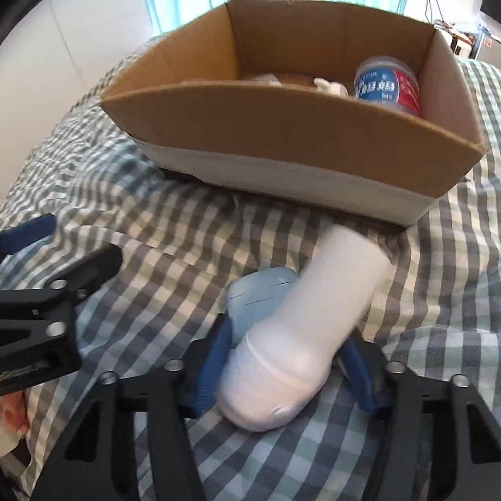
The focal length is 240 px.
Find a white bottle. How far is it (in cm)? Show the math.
Position in the image: (323, 308)
Edges: (273, 312), (334, 354)
Apparent size = √((334 − 273)² + (354 − 312)²) = 74 px
Actual size ≈ 3.2 cm
Depth = focal length × actual size ÷ apparent size = 240 × 3.2 ÷ 74 = 10.4 cm
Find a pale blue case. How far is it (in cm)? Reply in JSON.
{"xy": [258, 296], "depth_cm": 13.6}
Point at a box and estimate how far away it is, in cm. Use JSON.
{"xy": [305, 139], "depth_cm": 9.8}
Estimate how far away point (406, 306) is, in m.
0.131
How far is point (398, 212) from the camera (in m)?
0.134
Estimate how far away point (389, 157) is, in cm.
9.2
